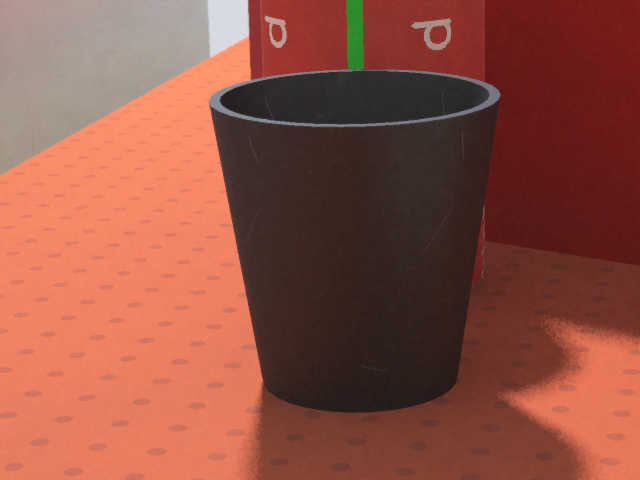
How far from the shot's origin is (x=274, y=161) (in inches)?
18.01

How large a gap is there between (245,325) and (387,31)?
4.13 inches

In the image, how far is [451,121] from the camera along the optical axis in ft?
1.493

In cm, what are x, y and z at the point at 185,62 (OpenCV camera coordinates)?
(-10.6, -14.1, 136.5)

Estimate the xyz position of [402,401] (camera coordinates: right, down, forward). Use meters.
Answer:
(0.023, 0.045, 0.483)

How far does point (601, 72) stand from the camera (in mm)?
599

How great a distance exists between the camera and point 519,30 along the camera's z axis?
614 millimetres

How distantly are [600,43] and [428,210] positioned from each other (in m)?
0.163

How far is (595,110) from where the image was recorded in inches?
23.78

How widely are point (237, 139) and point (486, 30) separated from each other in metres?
0.183

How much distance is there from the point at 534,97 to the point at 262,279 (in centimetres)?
17.7

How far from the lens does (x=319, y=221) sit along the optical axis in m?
0.459

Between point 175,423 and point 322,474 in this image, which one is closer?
point 322,474

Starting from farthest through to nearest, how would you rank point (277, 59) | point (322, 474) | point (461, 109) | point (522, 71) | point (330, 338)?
1. point (522, 71)
2. point (277, 59)
3. point (461, 109)
4. point (330, 338)
5. point (322, 474)

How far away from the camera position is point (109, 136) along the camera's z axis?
0.835 meters

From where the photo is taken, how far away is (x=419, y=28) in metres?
0.537

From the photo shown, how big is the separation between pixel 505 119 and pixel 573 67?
0.113 ft

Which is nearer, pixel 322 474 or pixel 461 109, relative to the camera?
pixel 322 474

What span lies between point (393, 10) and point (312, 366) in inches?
4.81

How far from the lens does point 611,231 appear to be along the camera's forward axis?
0.612 metres

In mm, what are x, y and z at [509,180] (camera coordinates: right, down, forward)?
(69, -22, 631)

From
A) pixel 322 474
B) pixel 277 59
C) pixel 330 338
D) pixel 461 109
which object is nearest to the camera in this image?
pixel 322 474
